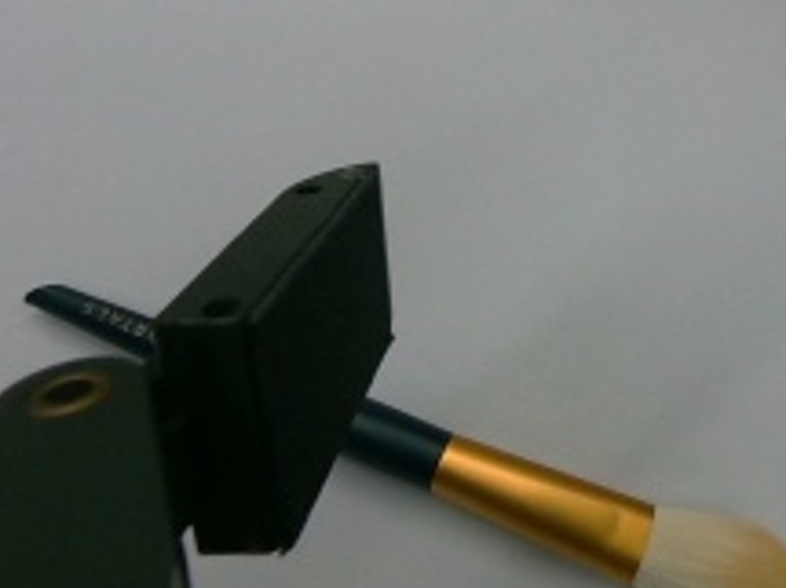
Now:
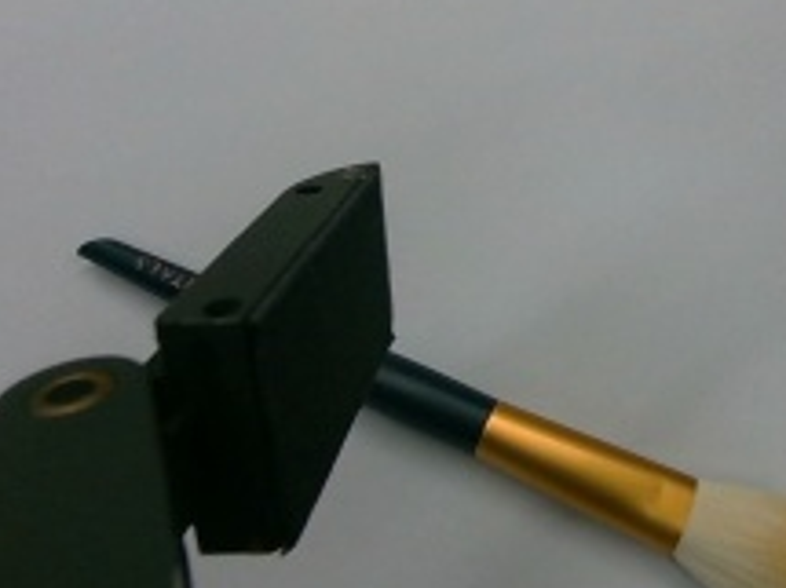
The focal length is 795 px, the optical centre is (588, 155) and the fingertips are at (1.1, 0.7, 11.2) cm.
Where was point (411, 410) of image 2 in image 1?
[365, 448]
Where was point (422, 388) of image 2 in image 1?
[377, 425]
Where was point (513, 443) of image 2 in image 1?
[468, 477]
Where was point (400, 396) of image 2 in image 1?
[355, 433]
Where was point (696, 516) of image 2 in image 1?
[653, 544]
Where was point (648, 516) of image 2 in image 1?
[608, 547]
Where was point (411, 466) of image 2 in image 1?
[366, 505]
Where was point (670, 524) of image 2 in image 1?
[630, 553]
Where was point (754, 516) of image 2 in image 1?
[711, 542]
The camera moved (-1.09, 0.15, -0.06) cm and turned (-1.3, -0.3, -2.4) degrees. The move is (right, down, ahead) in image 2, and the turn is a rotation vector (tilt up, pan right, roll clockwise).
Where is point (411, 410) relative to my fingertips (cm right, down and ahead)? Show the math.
In image 1: (365, 448)
Lens distortion: small
Corrected for the turn = (365, 448) rotated by (1.3, 0.3, 2.4) degrees = (360, 418)
Disparity in x = 360 - 411 = -51 px
Pixels from centre = 360 - 588 = -228 px
Depth = (focal length * move right - pixels from centre * move ahead) / disparity = (795 * (-1.09) - (-228) * (-0.06)) / (-51) = (-866.55 - 13.68) / (-51) = -880.23 / (-51) = 17.3 cm
Right of the camera = (x - centre x) * depth / focal length = (411 - 588) * 17.3 / 795 = -3.9 cm
Down from the camera = (y - centre y) * depth / focal length = (410 - 155) * 17.3 / 795 = 5.5 cm
From the fingertips = (right, down, depth) - fingertips = (-3.9, 5.5, 17.3) - (1.1, 0.7, 11.2) = (-5.0, 4.8, 6.1) cm
Between the fingers? no
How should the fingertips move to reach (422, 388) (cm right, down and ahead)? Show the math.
In image 1: (377, 425)
Lens distortion: small
Corrected for the turn = (377, 425) rotated by (1.3, 0.3, 2.4) degrees = (372, 396)
Disparity in x = 372 - 422 = -50 px
Pixels from centre = 372 - 588 = -216 px
Depth = (focal length * move right - pixels from centre * move ahead) / disparity = (795 * (-1.09) - (-216) * (-0.06)) / (-50) = (-866.55 - 12.96) / (-50) = -879.51 / (-50) = 17.6 cm
Right of the camera = (x - centre x) * depth / focal length = (422 - 588) * 17.6 / 795 = -3.7 cm
Down from the camera = (y - centre y) * depth / focal length = (388 - 155) * 17.6 / 795 = 5.2 cm
From the fingertips = (right, down, depth) - fingertips = (-3.7, 5.2, 17.6) - (1.1, 0.7, 11.2) = (-4.8, 4.5, 6.4) cm
Between the fingers? no
